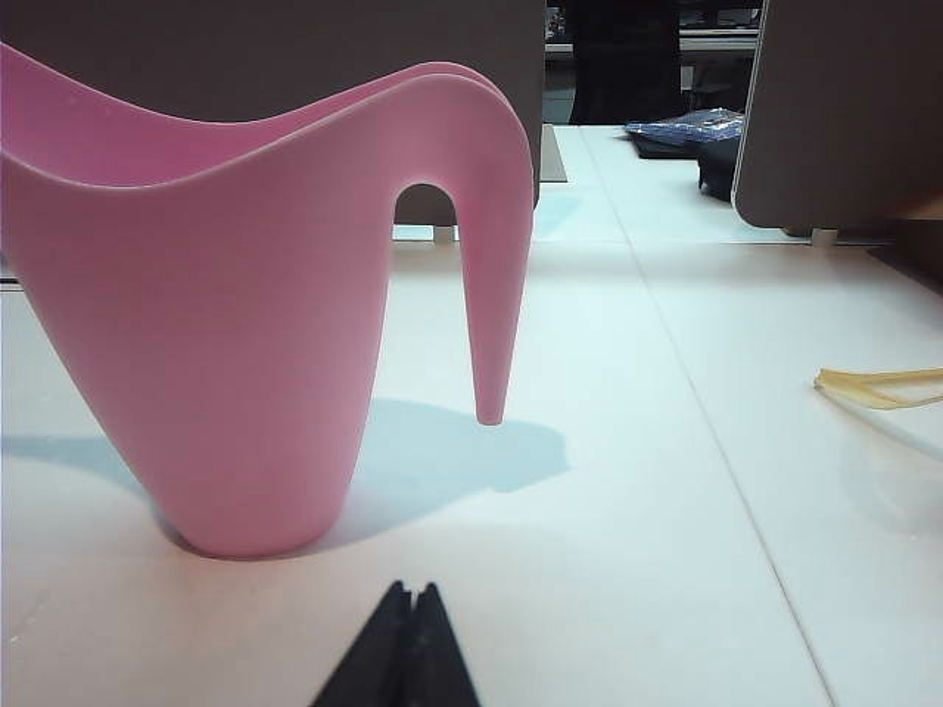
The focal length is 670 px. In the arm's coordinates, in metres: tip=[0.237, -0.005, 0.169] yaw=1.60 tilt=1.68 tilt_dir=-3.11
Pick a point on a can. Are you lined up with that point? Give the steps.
Can: at (236, 324)
Going straight down, the gripper lands: below the picture
Gap right in the picture ≈ -0.079 m
Gap up in the picture ≈ 0.140 m
Picture right, in the arm's axes = (cos(yaw), sin(yaw)) = (cos(1.60), sin(1.60)) = (-0.029, 1.000)
Picture up, in the arm's axes = (-sin(yaw), cos(yaw)) = (-1.000, -0.029)
Move = gap right * picture right + gap up * picture up = -0.079 * (-0.029, 1.000) + 0.140 * (-1.000, -0.029) = (-0.138, -0.083) m
Goal = tip + move = (0.237, -0.005) + (-0.138, -0.083) = (0.099, -0.088) m
Length of the move = sqrt((-0.138)^2 + (-0.083)^2) = 0.161 m
Lined up (within 0.02 m)? 0.161 >= 0.02, so no
